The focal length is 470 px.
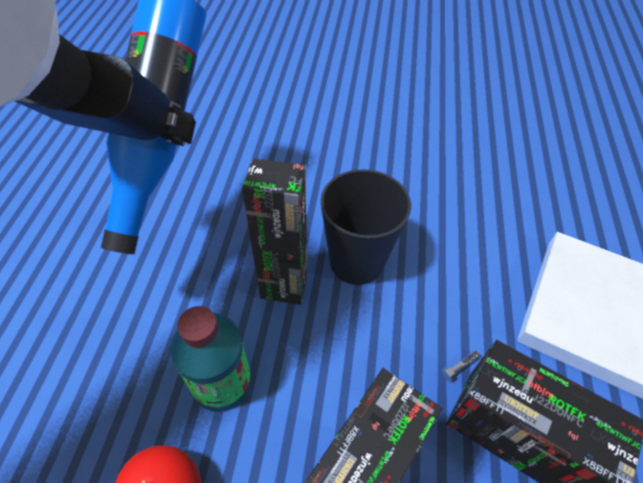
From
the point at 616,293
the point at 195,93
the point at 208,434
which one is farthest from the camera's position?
the point at 195,93

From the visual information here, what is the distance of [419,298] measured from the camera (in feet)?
1.741

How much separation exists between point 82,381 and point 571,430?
445mm

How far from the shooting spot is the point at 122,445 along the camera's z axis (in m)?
0.429

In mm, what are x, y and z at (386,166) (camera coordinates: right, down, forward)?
(88, -104, 653)

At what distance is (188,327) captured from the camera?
1.179ft

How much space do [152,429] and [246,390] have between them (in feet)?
0.313

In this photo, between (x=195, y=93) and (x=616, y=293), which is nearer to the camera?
(x=616, y=293)

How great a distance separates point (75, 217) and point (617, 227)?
2.236 ft

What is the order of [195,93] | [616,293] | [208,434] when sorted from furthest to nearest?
1. [195,93]
2. [616,293]
3. [208,434]

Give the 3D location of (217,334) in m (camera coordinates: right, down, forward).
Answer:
(-0.084, 0.075, 0.374)

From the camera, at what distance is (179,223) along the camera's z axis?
23.03 inches

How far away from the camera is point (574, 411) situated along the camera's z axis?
1.259ft

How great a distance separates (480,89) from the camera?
0.757 m

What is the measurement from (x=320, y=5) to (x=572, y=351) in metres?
0.754

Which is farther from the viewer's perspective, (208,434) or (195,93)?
(195,93)

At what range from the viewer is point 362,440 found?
272mm

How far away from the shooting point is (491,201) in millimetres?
618

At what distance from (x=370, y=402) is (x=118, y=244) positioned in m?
0.260

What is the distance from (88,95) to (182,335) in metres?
0.183

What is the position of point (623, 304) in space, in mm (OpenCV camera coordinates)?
(313, 65, 506)

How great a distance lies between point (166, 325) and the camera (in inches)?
19.77
